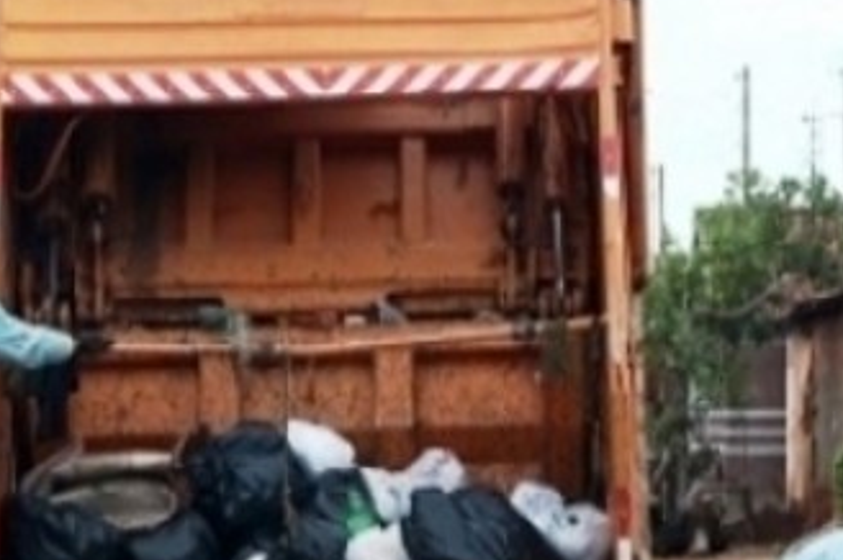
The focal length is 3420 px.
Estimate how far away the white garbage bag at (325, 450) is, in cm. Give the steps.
Edge pixels: (288, 446), (353, 446)
Actual size ≈ 22.8 cm
Size in the image = 353 − 288 = 65 px
Distance = focal length × actual size ÷ size in the image = 3420 × 22.8 ÷ 65 = 1199.6 cm
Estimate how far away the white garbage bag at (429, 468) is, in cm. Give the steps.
Edge pixels: (398, 476), (467, 476)
Actual size ≈ 24.5 cm
Size in the image = 467 − 398 = 69 px
Distance = focal length × actual size ÷ size in the image = 3420 × 24.5 ÷ 69 = 1214.3 cm
